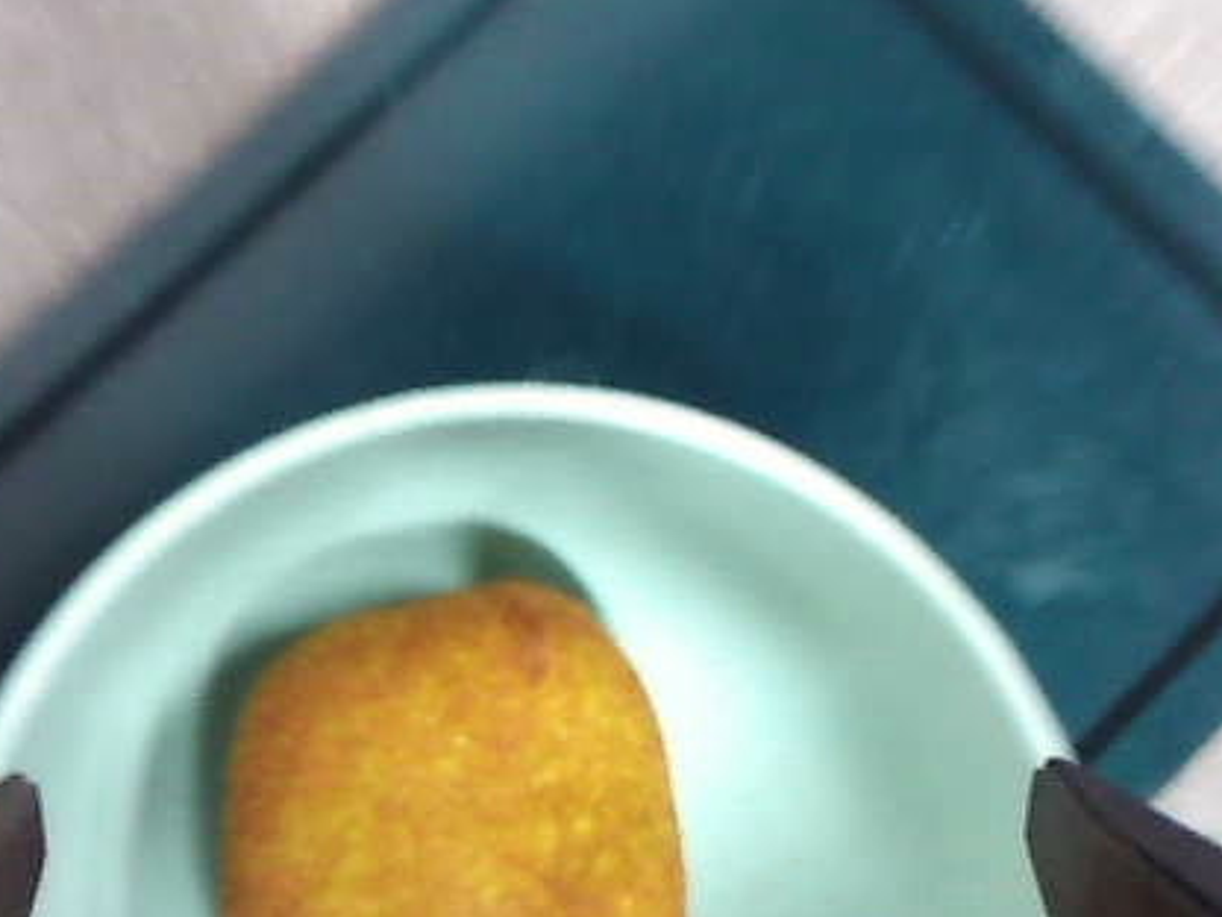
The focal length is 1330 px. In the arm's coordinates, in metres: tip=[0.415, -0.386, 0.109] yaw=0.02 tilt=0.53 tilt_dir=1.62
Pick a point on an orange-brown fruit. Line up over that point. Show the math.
Orange-brown fruit: pixel (453, 880)
Where the gripper would land: (557, 787)
Gap right in the picture ≈ -0.011 m
Gap up in the picture ≈ -0.009 m
Picture right, in the arm's axes = (cos(yaw), sin(yaw)) = (cos(0.02), sin(0.02)) = (1.000, 0.020)
Picture up, in the arm's axes = (-sin(yaw), cos(yaw)) = (-0.020, 1.000)
Move = gap right × picture right + gap up × picture up = -0.011 × (1.000, 0.020) + (-0.009) × (-0.020, 1.000) = (-0.011, -0.009) m
New position = tip + move = (0.415, -0.386) + (-0.011, -0.009) = (0.404, -0.395) m
Distance to move = √((-0.011)² + (-0.009)²) = 0.014 m
Already lined up (within 0.02 m)? 0.014 < 0.02, so yes
